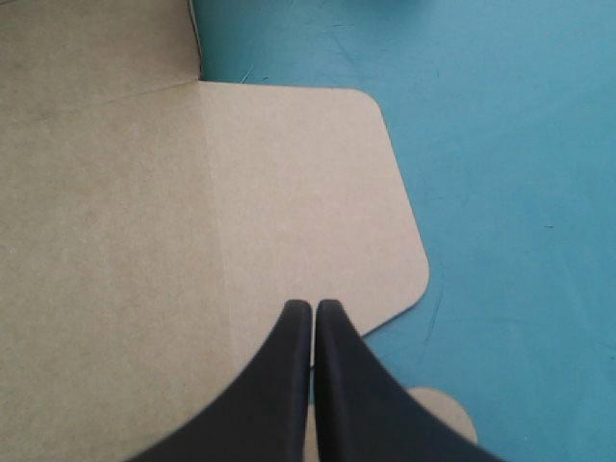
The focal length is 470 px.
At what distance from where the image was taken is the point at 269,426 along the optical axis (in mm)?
67

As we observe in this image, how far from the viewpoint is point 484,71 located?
27.4 cm

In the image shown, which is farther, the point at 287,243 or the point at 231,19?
the point at 231,19

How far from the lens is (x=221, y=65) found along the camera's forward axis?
286mm

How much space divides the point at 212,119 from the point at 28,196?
10.6cm

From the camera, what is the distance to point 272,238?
0.783 ft

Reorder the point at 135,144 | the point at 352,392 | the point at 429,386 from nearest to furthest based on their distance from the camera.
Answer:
1. the point at 352,392
2. the point at 429,386
3. the point at 135,144

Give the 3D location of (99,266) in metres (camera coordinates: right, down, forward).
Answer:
(-0.103, 0.029, 0.238)

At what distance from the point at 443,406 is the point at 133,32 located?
271mm

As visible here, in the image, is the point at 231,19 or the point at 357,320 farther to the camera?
the point at 231,19

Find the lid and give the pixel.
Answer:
(318, 192)

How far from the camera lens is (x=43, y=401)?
21.3cm

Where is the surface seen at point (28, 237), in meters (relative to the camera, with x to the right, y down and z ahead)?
(-0.143, 0.015, 0.246)

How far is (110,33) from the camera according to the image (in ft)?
0.974

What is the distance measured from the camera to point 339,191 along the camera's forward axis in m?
0.247

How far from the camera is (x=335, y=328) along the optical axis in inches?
3.95

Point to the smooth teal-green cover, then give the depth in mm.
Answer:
[510, 144], 255 mm

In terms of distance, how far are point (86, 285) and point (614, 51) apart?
313mm

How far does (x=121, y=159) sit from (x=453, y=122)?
18.3 cm
